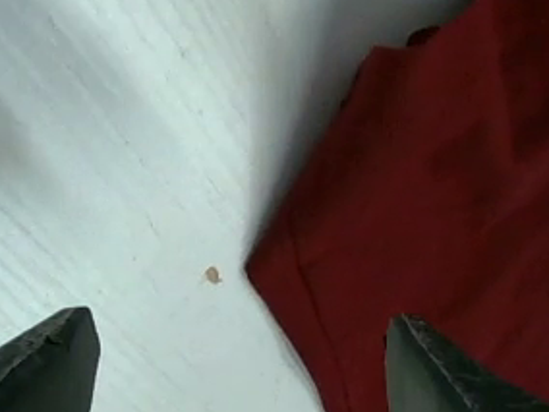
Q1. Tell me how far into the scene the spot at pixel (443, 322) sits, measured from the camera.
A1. 280 millimeters

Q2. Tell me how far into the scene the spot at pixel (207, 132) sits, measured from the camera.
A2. 189 millimeters

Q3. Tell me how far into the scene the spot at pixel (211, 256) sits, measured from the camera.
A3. 211 millimeters

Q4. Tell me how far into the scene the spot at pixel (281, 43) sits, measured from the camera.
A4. 187 millimeters

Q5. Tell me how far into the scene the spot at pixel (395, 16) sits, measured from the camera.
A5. 201 millimeters

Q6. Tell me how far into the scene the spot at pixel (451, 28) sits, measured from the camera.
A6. 186 millimeters

